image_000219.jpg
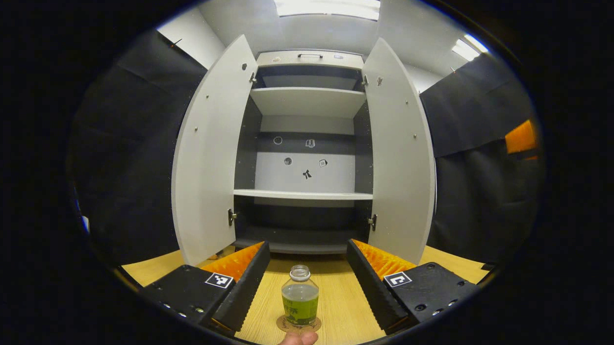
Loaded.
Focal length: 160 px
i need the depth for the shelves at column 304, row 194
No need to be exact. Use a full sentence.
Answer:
In this image, the depth of the shelves at column 304, row 194 is roughly 18 inches.
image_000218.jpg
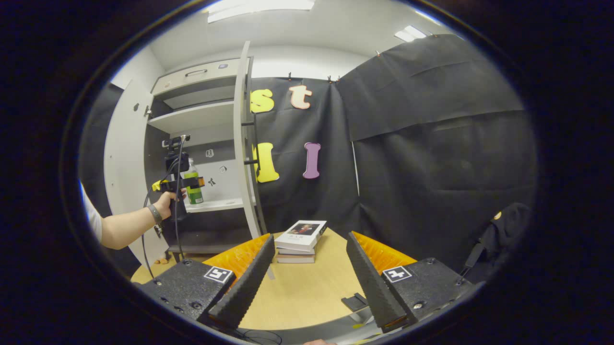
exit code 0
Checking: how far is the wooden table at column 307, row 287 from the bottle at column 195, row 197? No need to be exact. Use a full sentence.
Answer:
Measured point to point, the wooden table at column 307, row 287 and the bottle at column 195, row 197 are 23 inches apart.
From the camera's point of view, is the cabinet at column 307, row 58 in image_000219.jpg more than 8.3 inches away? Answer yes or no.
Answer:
Yes
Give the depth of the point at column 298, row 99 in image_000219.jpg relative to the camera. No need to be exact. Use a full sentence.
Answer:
From where the picture was taken, the point at column 298, row 99 in image_000219.jpg is about 23 inches away.
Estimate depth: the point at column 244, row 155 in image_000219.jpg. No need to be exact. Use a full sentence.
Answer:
The image puts the point at column 244, row 155 in image_000219.jpg at a depth of 22 inches.
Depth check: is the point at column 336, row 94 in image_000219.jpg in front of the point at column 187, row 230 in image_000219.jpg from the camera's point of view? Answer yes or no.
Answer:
No
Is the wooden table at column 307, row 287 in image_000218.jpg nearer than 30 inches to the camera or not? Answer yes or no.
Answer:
Yes
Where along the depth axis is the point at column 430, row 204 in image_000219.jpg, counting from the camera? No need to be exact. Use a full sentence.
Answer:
From the lens, the point at column 430, row 204 in image_000219.jpg is about 8 inches away.
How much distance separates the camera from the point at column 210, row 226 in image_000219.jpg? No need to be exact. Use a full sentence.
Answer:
The point at column 210, row 226 in image_000219.jpg lies at roughly 12 inches from the camera.
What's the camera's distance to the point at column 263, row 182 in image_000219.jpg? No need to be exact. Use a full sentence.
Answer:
Seen from the camera, the point at column 263, row 182 in image_000219.jpg lies at a depth of 28 inches.
